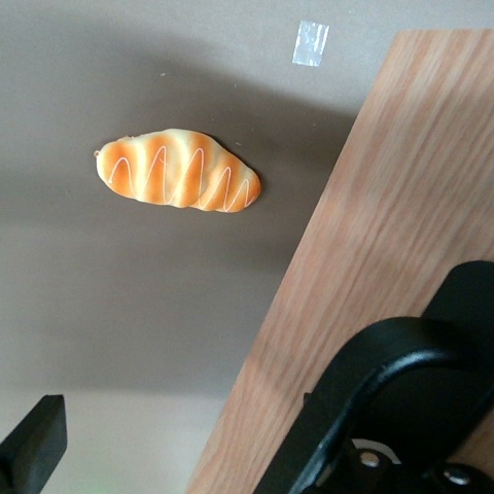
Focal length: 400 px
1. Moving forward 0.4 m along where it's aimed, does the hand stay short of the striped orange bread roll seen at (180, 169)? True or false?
false
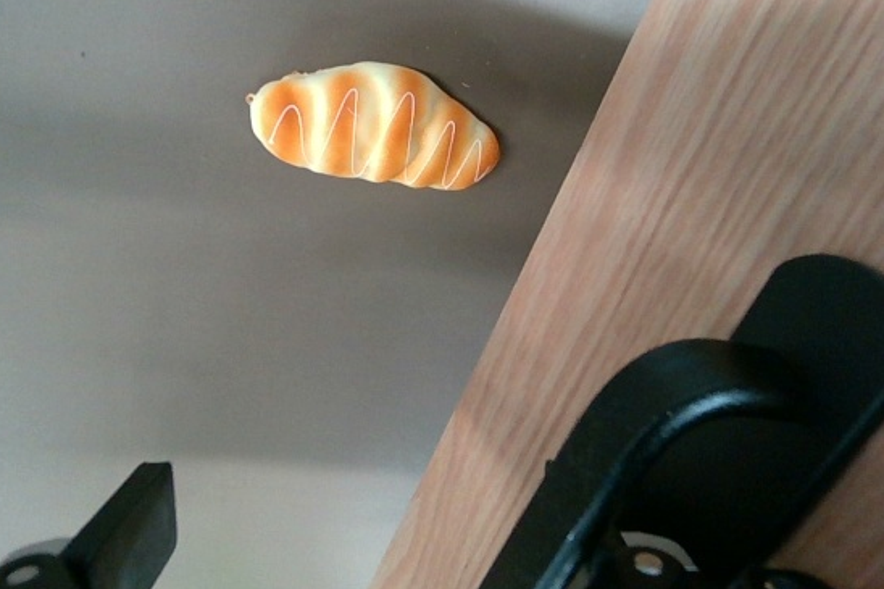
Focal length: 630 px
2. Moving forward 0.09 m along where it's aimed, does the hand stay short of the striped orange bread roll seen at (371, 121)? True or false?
true
